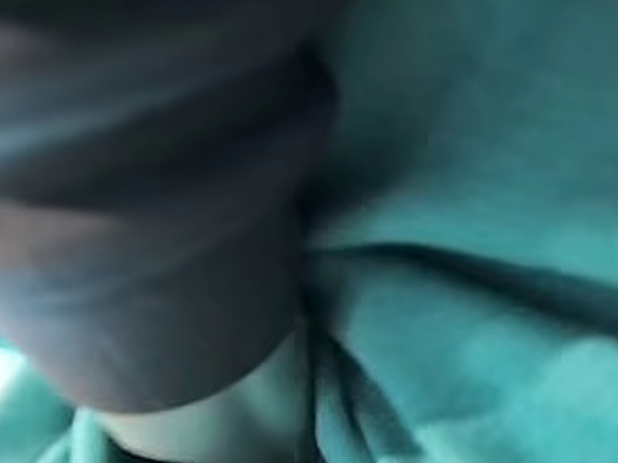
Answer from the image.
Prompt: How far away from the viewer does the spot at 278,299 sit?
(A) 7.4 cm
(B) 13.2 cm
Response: (A) 7.4 cm

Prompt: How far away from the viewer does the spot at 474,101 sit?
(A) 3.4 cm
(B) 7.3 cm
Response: (B) 7.3 cm

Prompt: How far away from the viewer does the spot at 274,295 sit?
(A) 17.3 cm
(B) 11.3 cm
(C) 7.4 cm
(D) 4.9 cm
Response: (C) 7.4 cm

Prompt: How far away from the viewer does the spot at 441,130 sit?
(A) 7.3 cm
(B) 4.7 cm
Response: (A) 7.3 cm

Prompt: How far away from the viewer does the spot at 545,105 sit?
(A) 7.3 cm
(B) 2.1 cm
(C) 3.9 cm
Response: (A) 7.3 cm

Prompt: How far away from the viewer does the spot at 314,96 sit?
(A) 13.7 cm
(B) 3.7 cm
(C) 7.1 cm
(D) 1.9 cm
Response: (C) 7.1 cm

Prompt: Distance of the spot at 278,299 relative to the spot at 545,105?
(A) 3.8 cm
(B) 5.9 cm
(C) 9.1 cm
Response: (A) 3.8 cm

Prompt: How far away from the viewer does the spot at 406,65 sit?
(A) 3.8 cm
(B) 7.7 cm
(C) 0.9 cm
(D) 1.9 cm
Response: (B) 7.7 cm

